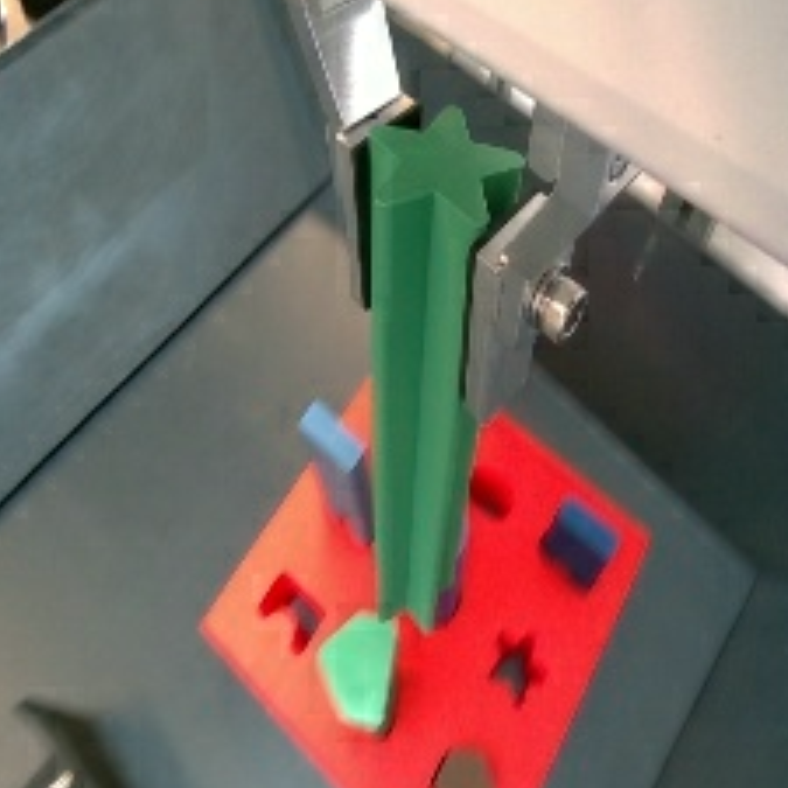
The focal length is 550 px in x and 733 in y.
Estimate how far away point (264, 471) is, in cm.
47.4
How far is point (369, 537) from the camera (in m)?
0.390
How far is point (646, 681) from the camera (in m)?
0.408
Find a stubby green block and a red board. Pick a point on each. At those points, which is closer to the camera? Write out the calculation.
Stubby green block: at (355, 663), depth ≈ 27.2 cm
Red board: at (450, 698), depth ≈ 36.0 cm
Comparison: 27.2 < 36.0
Closer: stubby green block
